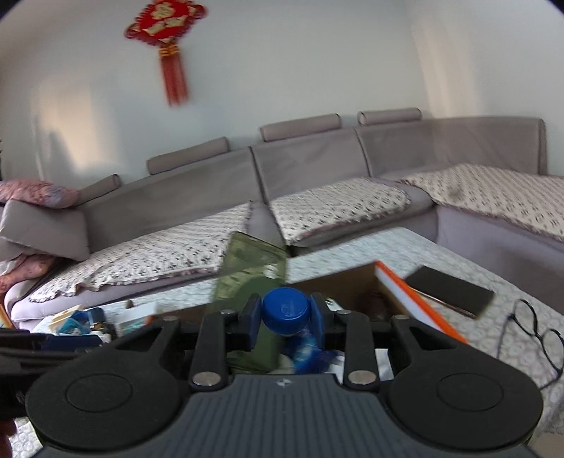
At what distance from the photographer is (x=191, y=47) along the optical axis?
140.3 cm

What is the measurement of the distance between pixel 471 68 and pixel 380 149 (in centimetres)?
103.4

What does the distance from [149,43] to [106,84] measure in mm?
436

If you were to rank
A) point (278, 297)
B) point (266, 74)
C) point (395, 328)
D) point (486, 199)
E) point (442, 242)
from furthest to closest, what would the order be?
point (266, 74)
point (442, 242)
point (486, 199)
point (278, 297)
point (395, 328)

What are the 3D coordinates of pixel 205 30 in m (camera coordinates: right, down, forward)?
(-0.581, -1.512, 1.375)

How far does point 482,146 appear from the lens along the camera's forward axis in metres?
1.346

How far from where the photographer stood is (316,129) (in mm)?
1690

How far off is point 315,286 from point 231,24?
6.559ft

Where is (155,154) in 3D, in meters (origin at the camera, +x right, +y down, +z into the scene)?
(-0.901, -0.596, 1.585)

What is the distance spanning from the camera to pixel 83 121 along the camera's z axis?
4.510 feet

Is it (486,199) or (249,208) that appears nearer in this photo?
(486,199)

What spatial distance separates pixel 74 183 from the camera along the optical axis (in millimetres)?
1489

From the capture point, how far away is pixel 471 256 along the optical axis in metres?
0.957

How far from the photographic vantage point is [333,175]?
1740mm

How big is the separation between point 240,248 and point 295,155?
1.510m

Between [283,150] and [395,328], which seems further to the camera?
[283,150]

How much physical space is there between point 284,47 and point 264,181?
1030 millimetres

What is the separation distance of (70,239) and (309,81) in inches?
77.26

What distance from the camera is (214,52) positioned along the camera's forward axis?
145.2 centimetres

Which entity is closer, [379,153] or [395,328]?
[395,328]

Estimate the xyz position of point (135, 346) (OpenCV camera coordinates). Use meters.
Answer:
(-0.050, 0.035, 0.071)

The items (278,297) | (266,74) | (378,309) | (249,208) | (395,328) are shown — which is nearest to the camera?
(395,328)

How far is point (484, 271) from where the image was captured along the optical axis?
1.228 feet
